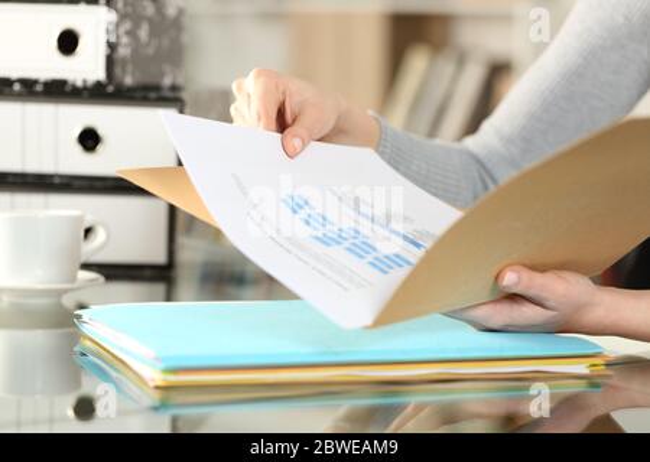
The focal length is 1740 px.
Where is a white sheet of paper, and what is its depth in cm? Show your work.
Pixel: (312, 212)
Edges: (162, 114), (410, 264)
Span in the image = sqrt((410 - 162)^2 + (264 - 114)^2) = 290 px
Physical span: about 19.7 cm
Distance from the camera = focal length * physical span / span in the image = 1740 * 19.7 / 290 = 118.2 cm
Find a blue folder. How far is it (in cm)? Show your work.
Pixel: (298, 335)
Edges: (77, 322), (597, 348)
Span in the image = sqrt((597 - 77)^2 + (348 - 322)^2) = 521 px
Physical span: about 33.9 cm
Distance from the camera = focal length * physical span / span in the image = 1740 * 33.9 / 521 = 113.2 cm
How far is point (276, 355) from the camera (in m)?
1.073
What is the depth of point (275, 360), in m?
1.072
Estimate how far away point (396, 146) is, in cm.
175.5
